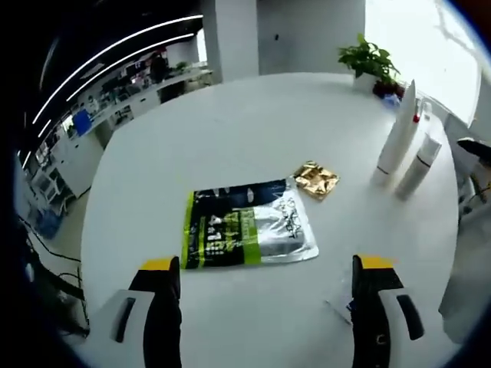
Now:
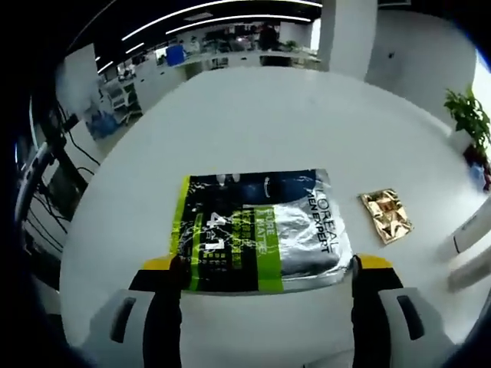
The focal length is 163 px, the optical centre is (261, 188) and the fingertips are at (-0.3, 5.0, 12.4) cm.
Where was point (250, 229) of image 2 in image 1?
[238, 225]
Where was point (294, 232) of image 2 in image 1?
[268, 225]
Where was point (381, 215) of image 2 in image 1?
[309, 183]
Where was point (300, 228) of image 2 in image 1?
[272, 222]
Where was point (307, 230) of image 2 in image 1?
[277, 223]
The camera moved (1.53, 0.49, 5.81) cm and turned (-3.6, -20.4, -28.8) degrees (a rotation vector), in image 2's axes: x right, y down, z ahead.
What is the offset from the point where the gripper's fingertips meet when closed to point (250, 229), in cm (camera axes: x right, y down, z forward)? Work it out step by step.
Match in image 1: (238, 225)
Lens distortion: too large to triangulate
Depth ≈ 13.2 cm
Right of the camera = (x - centre x) · depth / focal length = (250 - 261) · 13.2 / 163 = -0.9 cm
Down from the camera = (y - centre y) · depth / focal length = (229 - 188) · 13.2 / 163 = 3.3 cm
Offset = (right, down, depth) - fingertips = (-0.9, 3.3, 13.2) - (-0.3, 5.0, 12.4) = (-0.6, -1.7, 0.8) cm
If I closed now, would that point be between the fingertips? maybe
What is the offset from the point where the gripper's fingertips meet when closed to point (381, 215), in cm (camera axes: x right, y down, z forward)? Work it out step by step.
Match in image 1: (309, 183)
Lens distortion: too large to triangulate
Depth ≈ 13.6 cm
Right of the camera ≈ 12.8 cm
Down from the camera ≈ 2.9 cm
Offset = (right, down, depth) - fingertips = (12.8, 2.9, 13.6) - (-0.3, 5.0, 12.4) = (13.1, -2.1, 1.2) cm
If I closed now, would that point be between the fingertips? no
